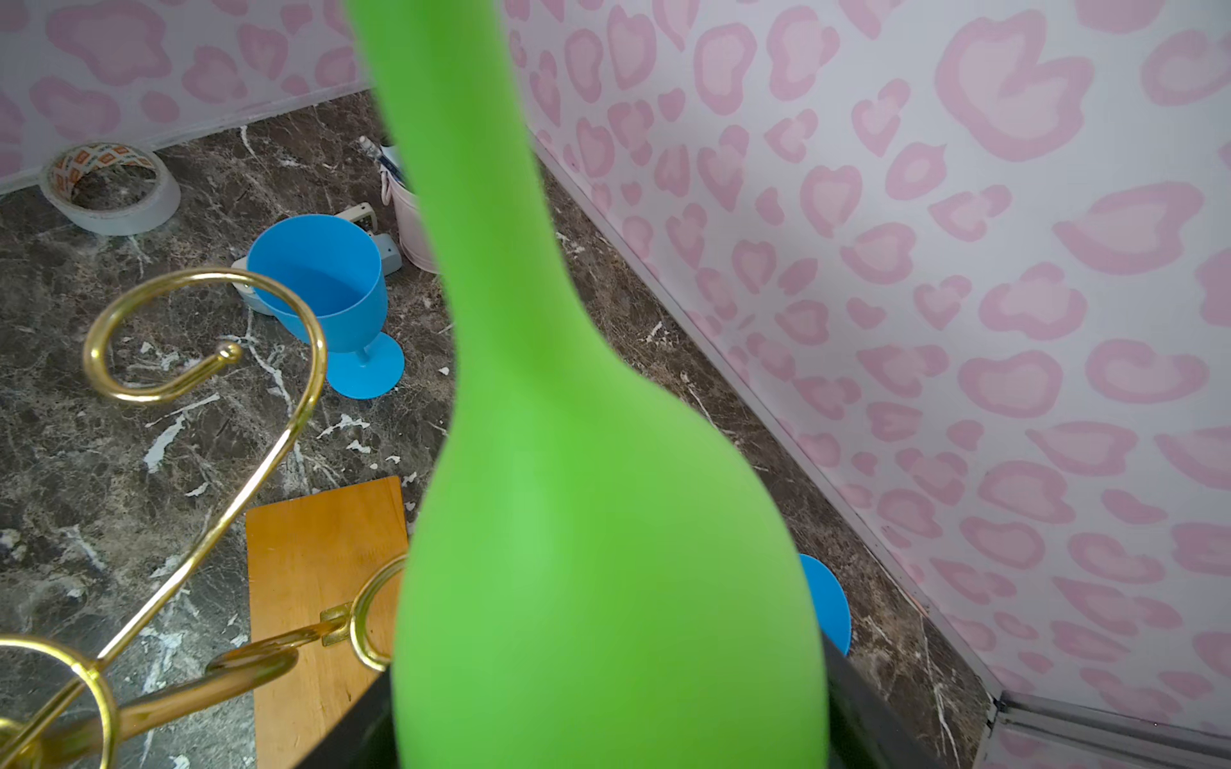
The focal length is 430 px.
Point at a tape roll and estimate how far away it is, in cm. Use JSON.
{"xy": [138, 217], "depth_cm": 42.3}
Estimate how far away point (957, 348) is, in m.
0.41
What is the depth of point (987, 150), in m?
0.33
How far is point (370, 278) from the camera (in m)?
0.35
